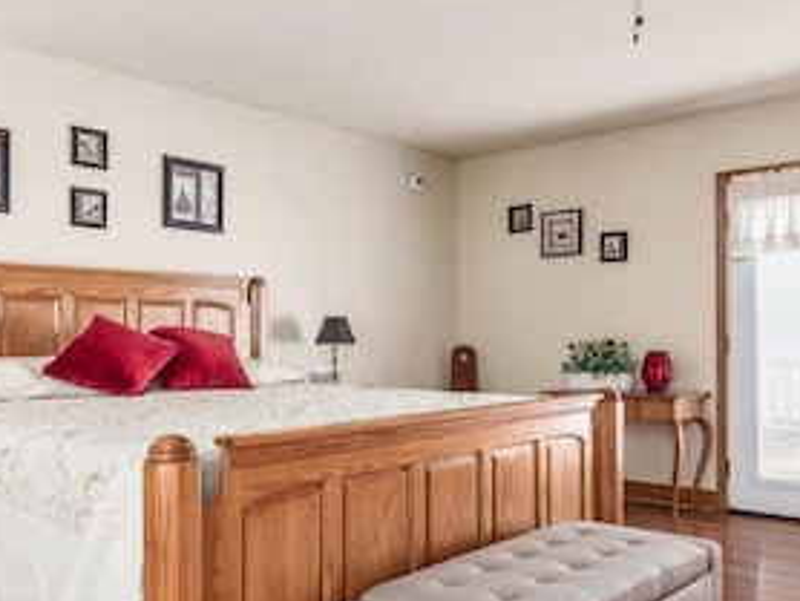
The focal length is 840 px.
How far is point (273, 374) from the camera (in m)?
4.21
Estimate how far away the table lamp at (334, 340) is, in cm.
511.5
